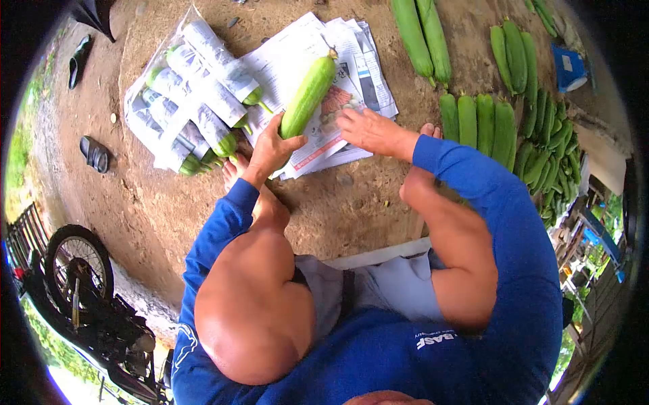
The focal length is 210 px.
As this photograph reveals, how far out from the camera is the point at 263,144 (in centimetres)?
38.9

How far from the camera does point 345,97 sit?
43.6cm

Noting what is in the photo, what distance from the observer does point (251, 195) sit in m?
0.373

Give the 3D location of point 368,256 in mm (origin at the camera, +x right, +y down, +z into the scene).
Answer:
(118, 134, 541)

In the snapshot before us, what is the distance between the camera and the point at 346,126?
16.82 inches

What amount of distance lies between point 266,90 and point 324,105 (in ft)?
0.457

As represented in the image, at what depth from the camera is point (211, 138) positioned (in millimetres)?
402

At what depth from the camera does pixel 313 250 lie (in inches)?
28.49

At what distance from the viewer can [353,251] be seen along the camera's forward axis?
736 mm

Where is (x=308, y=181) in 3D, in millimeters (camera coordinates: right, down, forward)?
(-42, -67, 564)

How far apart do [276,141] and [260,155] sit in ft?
0.143

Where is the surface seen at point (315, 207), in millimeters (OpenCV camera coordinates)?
(-25, 4, 615)

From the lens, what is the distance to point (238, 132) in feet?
1.540

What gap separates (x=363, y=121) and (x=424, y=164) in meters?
0.152

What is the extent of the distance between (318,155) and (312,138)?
0.046 meters

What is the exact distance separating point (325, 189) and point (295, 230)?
0.582ft

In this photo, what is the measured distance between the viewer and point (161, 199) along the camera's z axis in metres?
0.523

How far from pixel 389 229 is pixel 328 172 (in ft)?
1.028
